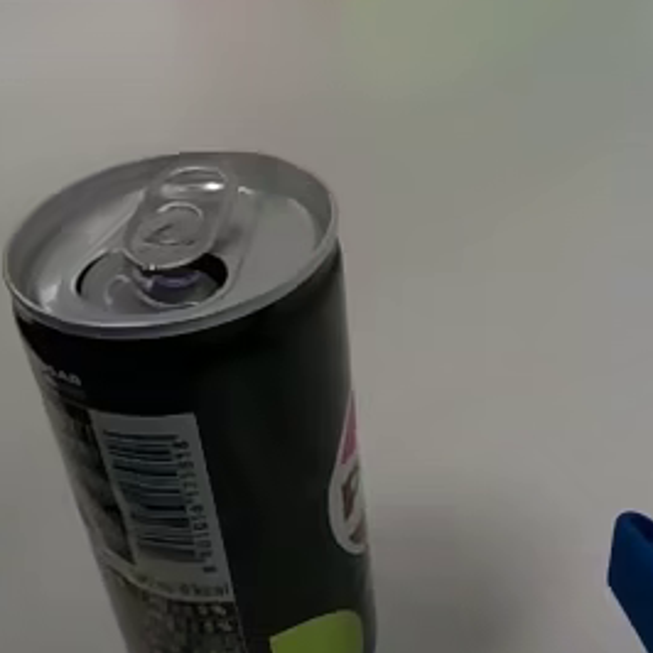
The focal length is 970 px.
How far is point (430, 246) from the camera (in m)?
0.321
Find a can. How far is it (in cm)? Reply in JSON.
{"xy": [190, 362], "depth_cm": 13.0}
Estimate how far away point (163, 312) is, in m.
0.130
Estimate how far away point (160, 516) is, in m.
0.146
